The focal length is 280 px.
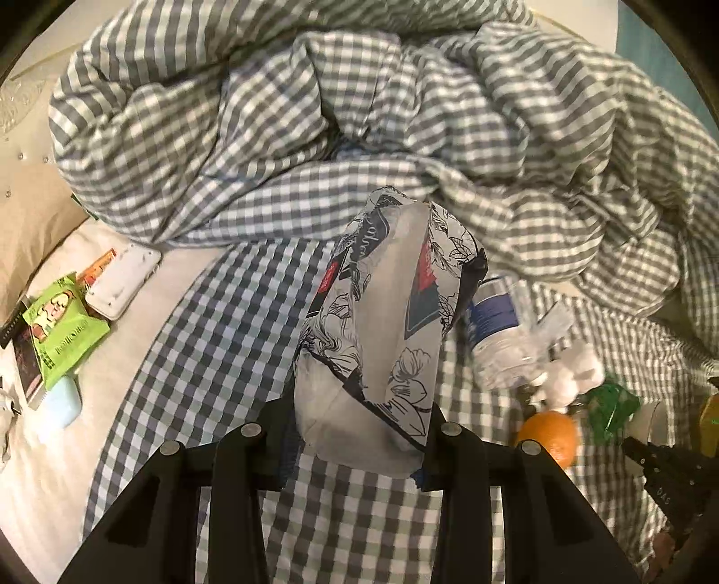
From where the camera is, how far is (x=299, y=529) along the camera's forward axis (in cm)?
13.6

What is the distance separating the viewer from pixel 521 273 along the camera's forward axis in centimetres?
26.4

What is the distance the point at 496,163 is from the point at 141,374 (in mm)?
388

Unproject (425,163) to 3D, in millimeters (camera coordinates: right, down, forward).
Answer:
(76, -145, 244)

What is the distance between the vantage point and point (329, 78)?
195 mm

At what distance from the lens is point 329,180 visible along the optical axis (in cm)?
25.3

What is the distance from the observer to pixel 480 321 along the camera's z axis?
0.659ft

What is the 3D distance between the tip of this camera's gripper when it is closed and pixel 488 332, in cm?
12.2

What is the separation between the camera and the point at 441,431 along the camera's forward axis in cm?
7.5

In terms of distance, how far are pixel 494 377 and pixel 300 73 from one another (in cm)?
31.9

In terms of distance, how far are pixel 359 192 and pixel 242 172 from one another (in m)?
0.12

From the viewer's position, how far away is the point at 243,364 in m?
0.21

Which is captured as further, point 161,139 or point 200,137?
point 200,137

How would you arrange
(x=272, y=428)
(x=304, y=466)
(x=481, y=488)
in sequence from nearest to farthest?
(x=481, y=488) → (x=272, y=428) → (x=304, y=466)

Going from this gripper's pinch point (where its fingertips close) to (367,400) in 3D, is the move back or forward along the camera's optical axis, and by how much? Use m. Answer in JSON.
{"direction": "back", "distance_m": 0.053}

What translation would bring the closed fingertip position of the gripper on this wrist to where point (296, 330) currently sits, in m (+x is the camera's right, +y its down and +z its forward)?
(-0.045, -0.015, 0.102)

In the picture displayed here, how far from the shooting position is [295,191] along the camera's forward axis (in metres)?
0.26

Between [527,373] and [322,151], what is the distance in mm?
313

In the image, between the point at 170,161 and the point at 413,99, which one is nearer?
the point at 170,161

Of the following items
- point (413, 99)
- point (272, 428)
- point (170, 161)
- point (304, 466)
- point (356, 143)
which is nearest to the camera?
point (272, 428)

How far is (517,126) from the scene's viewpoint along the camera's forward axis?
18.6 centimetres

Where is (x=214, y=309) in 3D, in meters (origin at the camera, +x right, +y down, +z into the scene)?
(-0.122, 0.001, 0.231)

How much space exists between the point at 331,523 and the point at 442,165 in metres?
0.32

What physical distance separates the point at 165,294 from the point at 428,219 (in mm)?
276

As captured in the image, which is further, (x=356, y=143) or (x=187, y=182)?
(x=356, y=143)

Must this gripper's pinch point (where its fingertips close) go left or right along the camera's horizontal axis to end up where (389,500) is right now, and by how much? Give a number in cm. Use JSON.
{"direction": "right", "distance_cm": 2.7}

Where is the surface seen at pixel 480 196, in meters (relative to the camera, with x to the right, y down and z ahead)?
(0.138, -0.118, 0.253)
